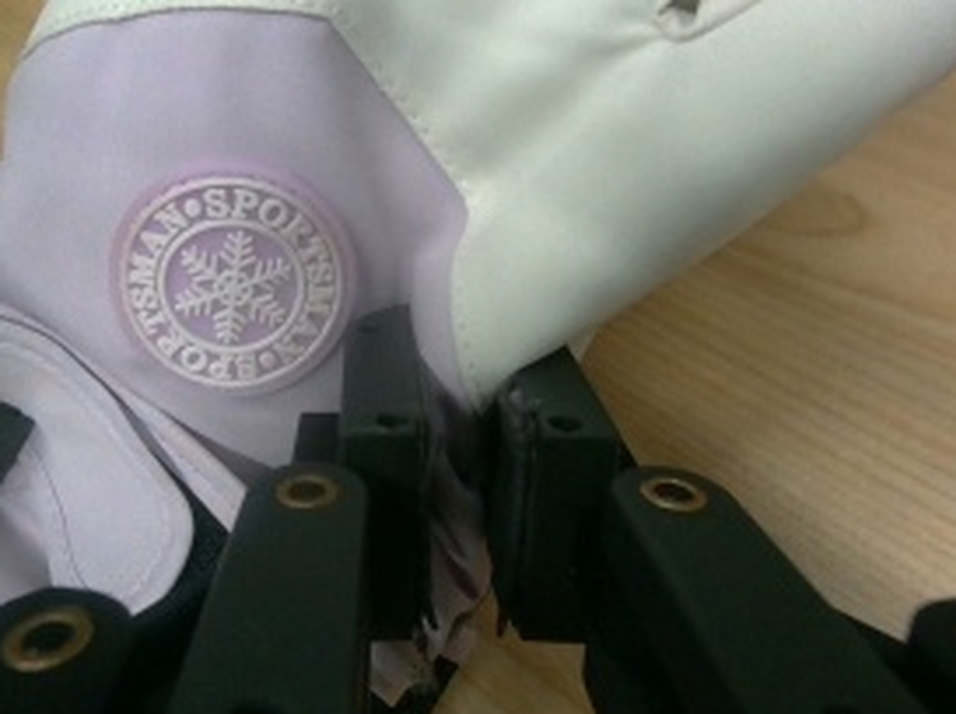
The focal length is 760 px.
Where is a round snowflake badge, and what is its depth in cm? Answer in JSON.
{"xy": [232, 260], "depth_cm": 8.6}
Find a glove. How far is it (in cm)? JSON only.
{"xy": [456, 120], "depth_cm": 8.6}
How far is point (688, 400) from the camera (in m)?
0.145
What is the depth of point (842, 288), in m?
0.148
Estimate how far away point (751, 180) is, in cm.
8.3
